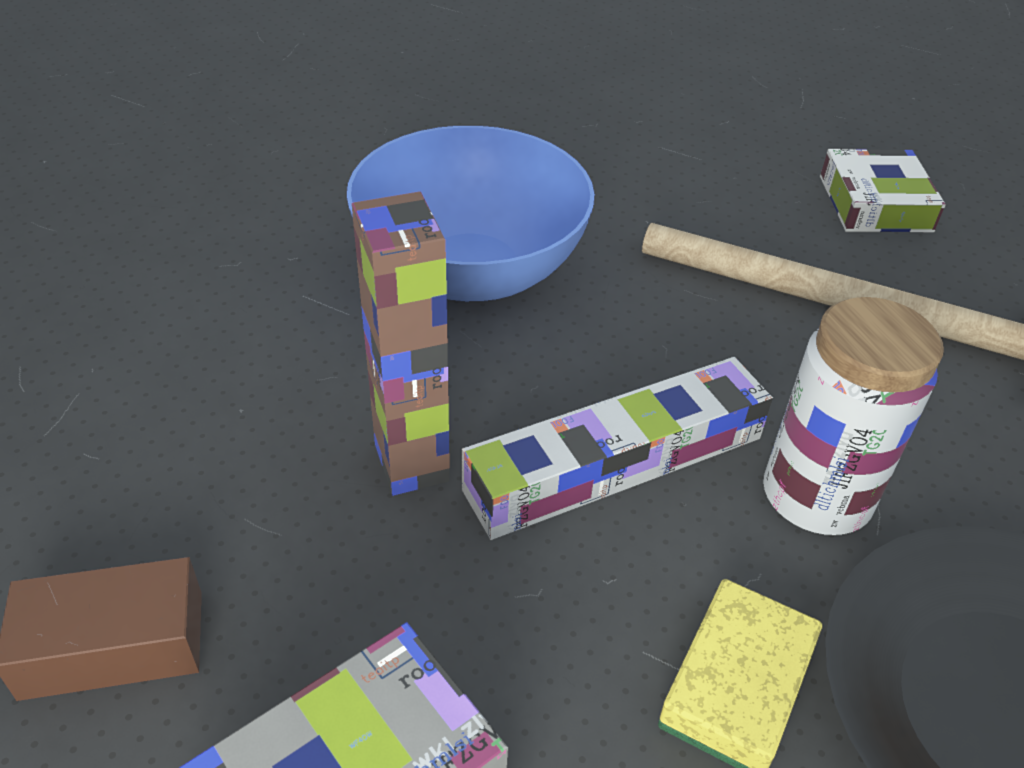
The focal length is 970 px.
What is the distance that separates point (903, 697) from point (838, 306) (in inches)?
8.38

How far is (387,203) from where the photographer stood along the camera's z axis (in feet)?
1.65

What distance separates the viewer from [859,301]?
54.0cm

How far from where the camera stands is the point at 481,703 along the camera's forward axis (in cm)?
51.1

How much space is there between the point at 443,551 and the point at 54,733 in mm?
224

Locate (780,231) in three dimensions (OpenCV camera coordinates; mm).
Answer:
(228, -130, 824)

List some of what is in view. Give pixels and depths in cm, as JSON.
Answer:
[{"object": "bowl", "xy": [486, 202], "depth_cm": 80.9}, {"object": "box", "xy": [405, 336], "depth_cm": 51.9}]

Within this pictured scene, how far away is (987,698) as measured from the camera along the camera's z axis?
51.8cm

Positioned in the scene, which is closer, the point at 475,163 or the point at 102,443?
the point at 102,443

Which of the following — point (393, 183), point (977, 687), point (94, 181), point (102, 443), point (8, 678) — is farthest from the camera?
point (94, 181)

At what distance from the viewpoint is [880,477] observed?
0.56 m

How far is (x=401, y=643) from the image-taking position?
16.69 inches

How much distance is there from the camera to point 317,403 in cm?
66.2

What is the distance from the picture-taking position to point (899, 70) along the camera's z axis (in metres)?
1.04

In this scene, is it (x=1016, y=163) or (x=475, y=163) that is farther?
(x=1016, y=163)

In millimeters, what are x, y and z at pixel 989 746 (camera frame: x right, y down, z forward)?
(246, 187, 499)

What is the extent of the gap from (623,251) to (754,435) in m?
0.22

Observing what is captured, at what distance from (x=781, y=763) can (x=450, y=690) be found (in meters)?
0.19
